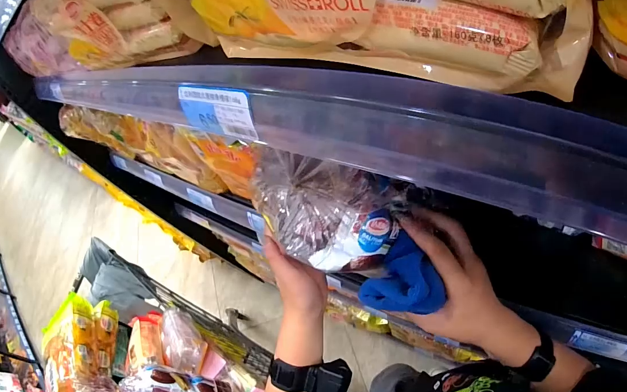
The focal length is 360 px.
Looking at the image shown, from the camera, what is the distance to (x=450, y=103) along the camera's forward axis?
13.5 cm

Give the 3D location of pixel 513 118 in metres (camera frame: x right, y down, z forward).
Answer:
(0.076, -0.030, 0.117)

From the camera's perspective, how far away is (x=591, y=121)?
0.322 feet

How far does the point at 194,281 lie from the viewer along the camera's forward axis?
6.035 feet

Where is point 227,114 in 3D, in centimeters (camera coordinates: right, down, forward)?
(-5.6, -5.3, 22.2)

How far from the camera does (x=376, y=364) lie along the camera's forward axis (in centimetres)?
131.4

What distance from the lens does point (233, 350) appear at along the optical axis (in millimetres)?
916

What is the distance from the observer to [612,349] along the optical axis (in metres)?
0.273

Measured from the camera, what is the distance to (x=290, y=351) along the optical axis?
14.37 inches

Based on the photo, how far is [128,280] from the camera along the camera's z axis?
0.942 meters

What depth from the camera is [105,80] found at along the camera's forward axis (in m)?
0.320

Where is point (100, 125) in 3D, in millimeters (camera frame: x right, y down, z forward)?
(-390, -127, 553)
